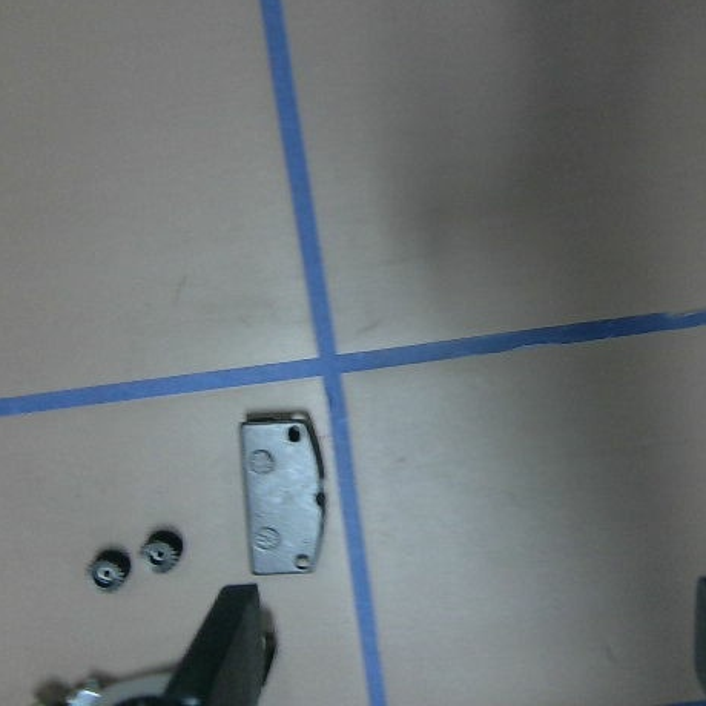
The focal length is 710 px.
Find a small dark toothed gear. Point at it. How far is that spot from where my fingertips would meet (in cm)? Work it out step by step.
Where the fingertips would meet: at (473, 595), depth ≈ 16.0 cm
Small dark toothed gear: at (163, 548), depth ≈ 39.9 cm
Ahead = object depth - fingertip depth = 39.9 - 16.0 = 23.9 cm
Right of the fingertips ≈ -15.5 cm
Down from the fingertips ≈ 5.9 cm
Straight-line distance = sqrt(ahead^2 + right^2 + down^2) = sqrt(23.9^2 + (-15.5)^2 + 5.9^2) = 29.1 cm
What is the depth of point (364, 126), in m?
0.357
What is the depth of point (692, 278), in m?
0.377
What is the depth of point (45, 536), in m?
0.404
